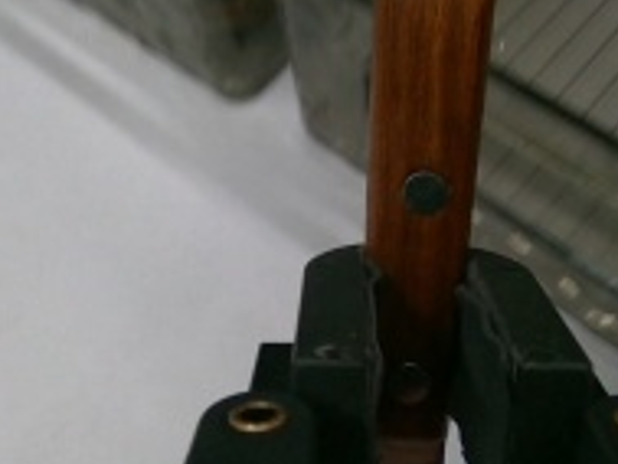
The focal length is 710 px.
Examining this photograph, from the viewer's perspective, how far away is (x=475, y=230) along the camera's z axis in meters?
0.193

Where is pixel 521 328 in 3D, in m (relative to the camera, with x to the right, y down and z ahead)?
(0.023, 0.011, 0.077)

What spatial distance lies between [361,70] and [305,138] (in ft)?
0.193

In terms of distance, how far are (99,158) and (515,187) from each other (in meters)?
0.139

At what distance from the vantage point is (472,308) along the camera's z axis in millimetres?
84

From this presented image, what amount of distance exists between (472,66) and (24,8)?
0.242 meters

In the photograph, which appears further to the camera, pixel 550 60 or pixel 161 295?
pixel 550 60

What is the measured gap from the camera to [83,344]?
0.684 ft

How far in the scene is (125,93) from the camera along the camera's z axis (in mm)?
250

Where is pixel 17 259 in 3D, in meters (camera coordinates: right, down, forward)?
(-0.090, 0.009, 0.225)

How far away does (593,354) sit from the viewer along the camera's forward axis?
0.188 meters

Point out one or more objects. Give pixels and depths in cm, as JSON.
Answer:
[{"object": "wooden-handled knife", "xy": [433, 106], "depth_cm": 8.3}]

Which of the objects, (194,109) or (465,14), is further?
(194,109)

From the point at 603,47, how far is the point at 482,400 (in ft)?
0.622

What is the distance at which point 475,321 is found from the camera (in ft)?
0.272

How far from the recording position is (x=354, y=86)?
184mm

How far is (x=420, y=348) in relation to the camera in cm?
9.1

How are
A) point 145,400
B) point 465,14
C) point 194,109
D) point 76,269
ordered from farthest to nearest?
point 194,109, point 76,269, point 145,400, point 465,14
